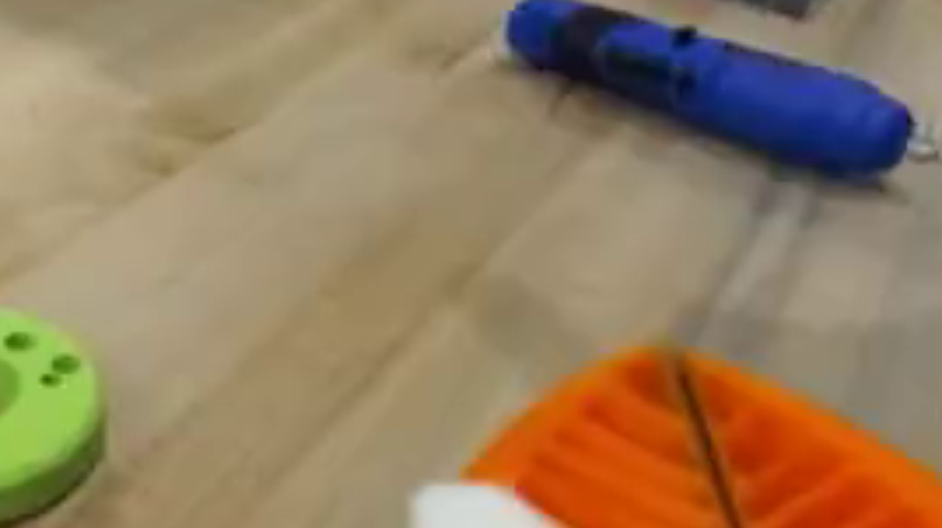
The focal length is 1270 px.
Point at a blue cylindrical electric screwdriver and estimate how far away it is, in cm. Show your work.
Pixel: (768, 103)
Edges: (509, 26), (909, 146)
Span in pixels = √((909 - 509)² + (146 - 26)²) = 418 px
True span ≈ 20.2 cm
Depth = focal length × true span / span in pixels = 1270 × 20.2 / 418 = 61.4 cm
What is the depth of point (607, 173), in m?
0.593
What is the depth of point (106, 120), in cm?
57.1
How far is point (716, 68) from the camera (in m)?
0.614
